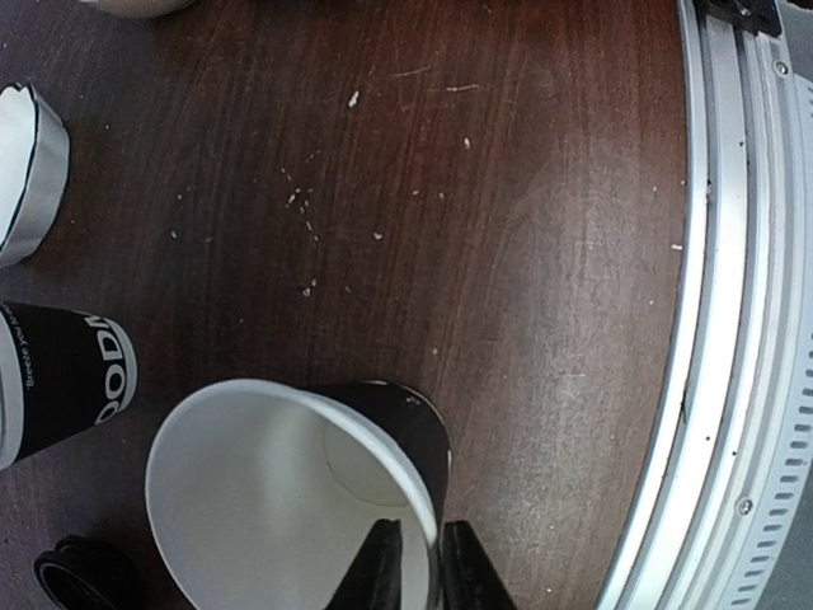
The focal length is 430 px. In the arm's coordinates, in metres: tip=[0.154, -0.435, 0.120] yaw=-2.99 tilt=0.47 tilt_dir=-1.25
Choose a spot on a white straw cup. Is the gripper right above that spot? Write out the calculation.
White straw cup: pixel (272, 477)
Where the gripper would land: (422, 539)
Gap right in the image ≈ -0.059 m
Gap up in the image ≈ -0.003 m
Image right, in the arm's axes = (cos(yaw), sin(yaw)) = (cos(-2.99), sin(-2.99)) = (-0.989, -0.151)
Image up, in the arm's axes = (-sin(yaw), cos(yaw)) = (0.151, -0.989)
Move = gap right * image right + gap up * image up = -0.059 * (-0.989, -0.151) + (-0.003) * (0.151, -0.989) = (0.058, 0.012) m
New position = tip + move = (0.154, -0.435) + (0.058, 0.012) = (0.212, -0.423) m
Length of the move = sqrt(0.058^2 + 0.012^2) = 0.059 m
Lined up (within 0.02 m)? 0.059 >= 0.02, so no
